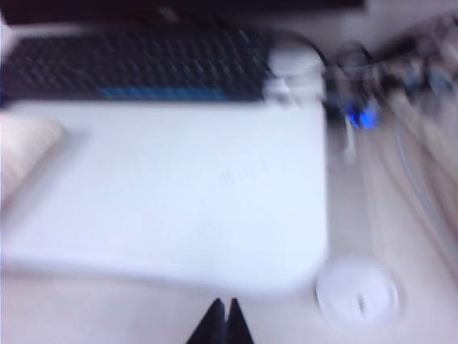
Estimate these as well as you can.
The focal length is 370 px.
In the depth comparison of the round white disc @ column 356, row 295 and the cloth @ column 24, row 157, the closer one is the round white disc.
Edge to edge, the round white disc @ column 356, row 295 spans 0.072 m.
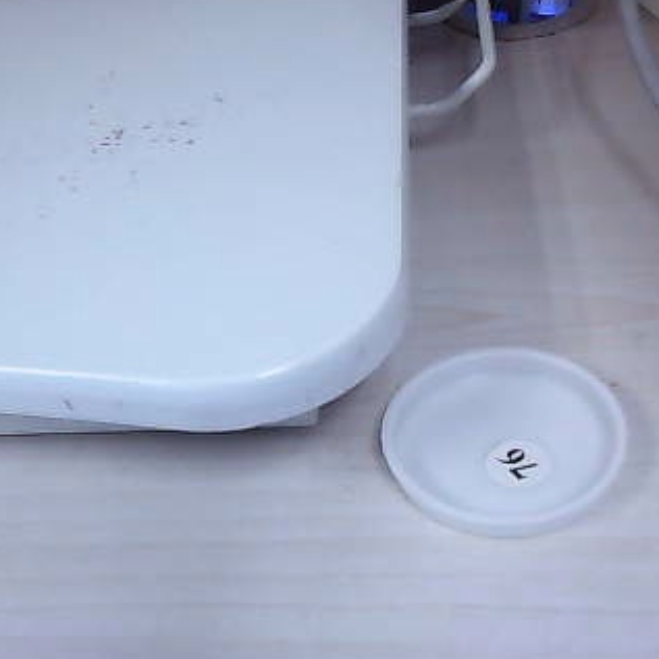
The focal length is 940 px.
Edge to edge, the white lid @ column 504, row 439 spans 0.070 m.
